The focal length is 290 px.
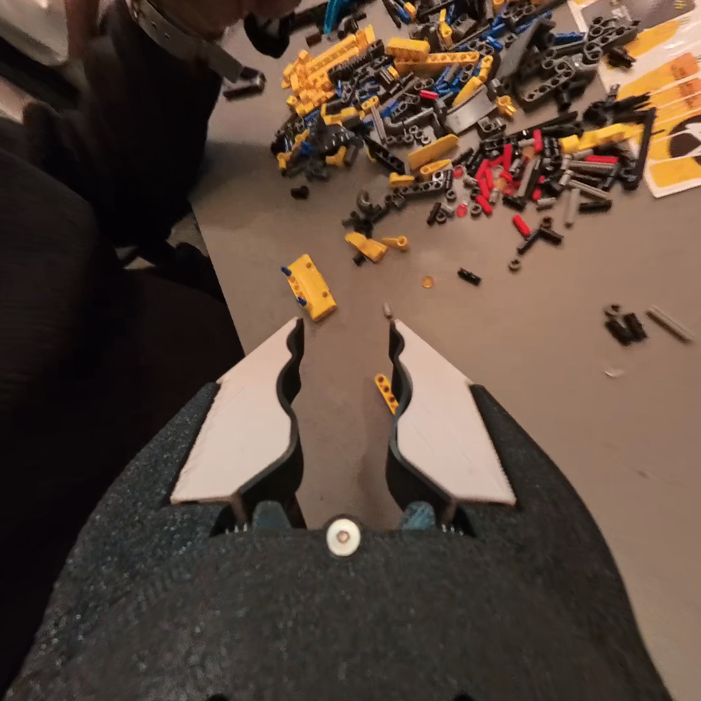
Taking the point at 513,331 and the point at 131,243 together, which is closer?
the point at 513,331

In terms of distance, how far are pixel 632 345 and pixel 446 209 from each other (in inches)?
5.65

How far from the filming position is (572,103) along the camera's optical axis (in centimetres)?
20.1

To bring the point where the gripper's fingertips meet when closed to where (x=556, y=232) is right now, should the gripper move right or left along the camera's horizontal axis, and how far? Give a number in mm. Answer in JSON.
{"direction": "right", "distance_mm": 134}

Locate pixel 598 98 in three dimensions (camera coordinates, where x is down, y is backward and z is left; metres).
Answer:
(-0.168, -0.196, -0.165)

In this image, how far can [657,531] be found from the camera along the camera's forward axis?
14.8 cm

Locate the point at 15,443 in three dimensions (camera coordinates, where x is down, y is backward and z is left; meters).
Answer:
(0.053, -0.169, 0.192)

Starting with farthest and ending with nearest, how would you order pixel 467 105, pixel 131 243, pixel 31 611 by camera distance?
1. pixel 131 243
2. pixel 467 105
3. pixel 31 611

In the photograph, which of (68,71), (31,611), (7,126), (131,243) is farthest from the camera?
(68,71)

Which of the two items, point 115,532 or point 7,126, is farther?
point 7,126

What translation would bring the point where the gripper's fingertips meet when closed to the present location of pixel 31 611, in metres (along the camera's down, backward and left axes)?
(0.164, -0.016, 0.183)

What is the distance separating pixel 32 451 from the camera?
175 mm

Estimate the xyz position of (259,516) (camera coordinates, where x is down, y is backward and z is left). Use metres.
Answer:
(0.033, -0.058, 0.018)

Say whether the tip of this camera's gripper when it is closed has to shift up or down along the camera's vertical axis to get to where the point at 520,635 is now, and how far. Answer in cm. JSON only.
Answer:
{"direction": "down", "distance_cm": 5.5}

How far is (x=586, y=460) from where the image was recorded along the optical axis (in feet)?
0.538

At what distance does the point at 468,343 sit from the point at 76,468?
0.892 ft

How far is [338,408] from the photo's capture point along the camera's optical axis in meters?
0.225

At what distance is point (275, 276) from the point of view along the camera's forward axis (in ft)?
0.889

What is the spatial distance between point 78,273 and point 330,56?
301 mm

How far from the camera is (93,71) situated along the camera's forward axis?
248 mm

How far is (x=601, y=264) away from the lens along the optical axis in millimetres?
178

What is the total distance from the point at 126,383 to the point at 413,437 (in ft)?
0.825

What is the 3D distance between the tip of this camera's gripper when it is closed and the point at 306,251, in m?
0.139

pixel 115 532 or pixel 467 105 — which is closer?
pixel 115 532

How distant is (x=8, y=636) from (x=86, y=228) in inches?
10.90

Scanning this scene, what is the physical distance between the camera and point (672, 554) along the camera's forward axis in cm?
14.5

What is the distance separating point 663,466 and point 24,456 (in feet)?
1.156
